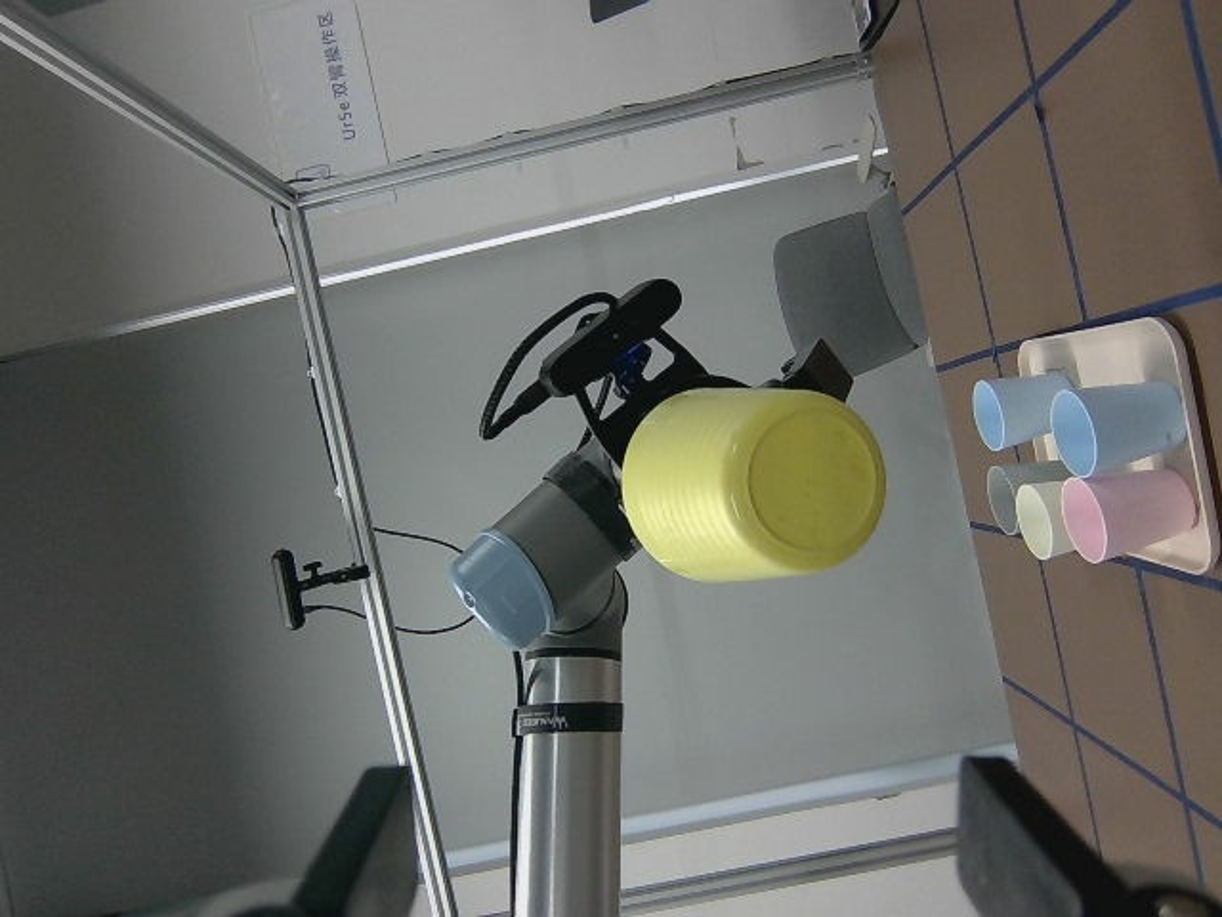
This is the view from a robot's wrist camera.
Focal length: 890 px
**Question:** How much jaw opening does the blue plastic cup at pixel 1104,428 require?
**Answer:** Approximately 0.064 meters

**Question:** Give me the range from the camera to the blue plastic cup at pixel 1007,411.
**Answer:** Approximately 0.896 meters

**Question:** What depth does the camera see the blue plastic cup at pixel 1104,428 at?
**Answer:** Approximately 0.715 meters

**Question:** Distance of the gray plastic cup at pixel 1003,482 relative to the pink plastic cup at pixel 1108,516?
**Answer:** Approximately 0.217 meters

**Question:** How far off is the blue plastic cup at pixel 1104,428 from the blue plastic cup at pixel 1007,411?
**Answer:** Approximately 0.182 meters

